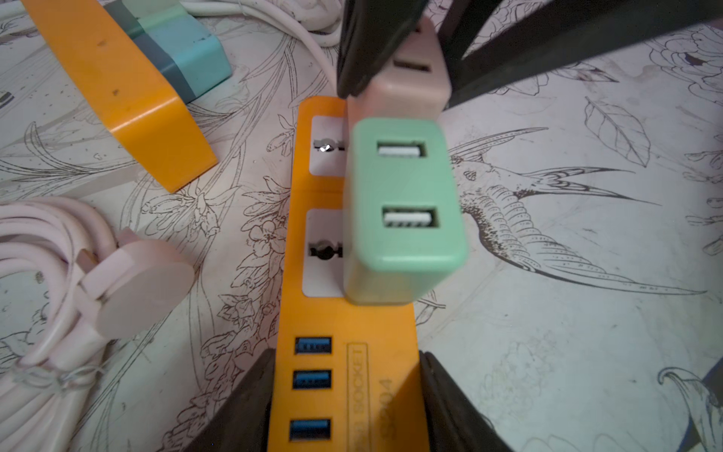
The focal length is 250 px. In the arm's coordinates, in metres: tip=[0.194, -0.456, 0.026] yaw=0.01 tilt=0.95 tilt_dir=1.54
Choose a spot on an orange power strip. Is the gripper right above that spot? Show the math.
Orange power strip: at (347, 402)
Going straight down, the gripper lands at: (350, 364)
Offset right in the image ≈ -0.002 m
Offset up in the image ≈ -0.009 m
Image right, in the arm's axes = (cos(yaw), sin(yaw)) = (cos(0.01), sin(0.01)) = (1.000, 0.010)
Image up, in the arm's axes = (-sin(yaw), cos(yaw)) = (-0.010, 1.000)
Move = offset right × image right + offset up × image up = -0.002 × (1.000, 0.010) + (-0.009) × (-0.010, 1.000) = (-0.002, -0.009) m
Target = tip + move = (0.194, -0.456) + (-0.002, -0.009) = (0.192, -0.465) m
Distance to move = √((-0.002)² + (-0.009)²) = 0.009 m
Lined up (within 0.02 m)? 0.009 < 0.02, so yes
